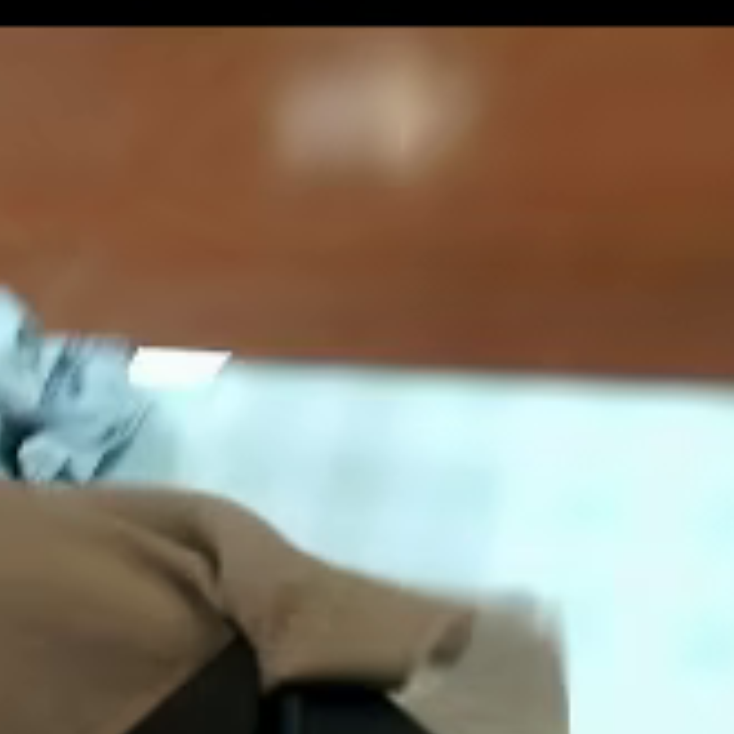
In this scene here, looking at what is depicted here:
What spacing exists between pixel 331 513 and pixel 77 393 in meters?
0.19

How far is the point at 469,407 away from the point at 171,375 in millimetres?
225

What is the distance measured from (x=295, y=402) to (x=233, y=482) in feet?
0.24

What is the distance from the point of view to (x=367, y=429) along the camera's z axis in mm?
691

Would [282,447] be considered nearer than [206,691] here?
No

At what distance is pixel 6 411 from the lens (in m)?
0.63

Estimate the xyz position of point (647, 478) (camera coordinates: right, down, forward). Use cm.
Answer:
(16.9, 6.8, 63.4)

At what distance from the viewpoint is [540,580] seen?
0.61 metres

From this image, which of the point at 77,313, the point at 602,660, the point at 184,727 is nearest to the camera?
the point at 184,727

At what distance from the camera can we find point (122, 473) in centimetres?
71.4

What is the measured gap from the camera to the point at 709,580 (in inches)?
23.48

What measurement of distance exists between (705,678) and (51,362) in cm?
43.9

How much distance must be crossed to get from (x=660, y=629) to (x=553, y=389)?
169 mm

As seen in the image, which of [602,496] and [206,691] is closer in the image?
[206,691]

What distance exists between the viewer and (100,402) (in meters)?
0.67

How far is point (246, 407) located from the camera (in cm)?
72.3

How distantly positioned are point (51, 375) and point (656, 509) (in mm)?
389

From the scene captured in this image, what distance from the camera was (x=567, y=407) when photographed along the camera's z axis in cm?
67.0

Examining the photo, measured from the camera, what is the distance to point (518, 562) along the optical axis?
0.62 m

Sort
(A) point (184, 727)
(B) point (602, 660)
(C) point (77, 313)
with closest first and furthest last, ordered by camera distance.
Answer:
(A) point (184, 727) → (B) point (602, 660) → (C) point (77, 313)

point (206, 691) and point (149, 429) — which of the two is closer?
point (206, 691)

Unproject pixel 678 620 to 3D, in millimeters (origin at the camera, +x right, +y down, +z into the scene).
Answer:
(175, 144, 587)

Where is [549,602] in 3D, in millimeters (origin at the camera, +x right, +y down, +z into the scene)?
(107, 139, 606)
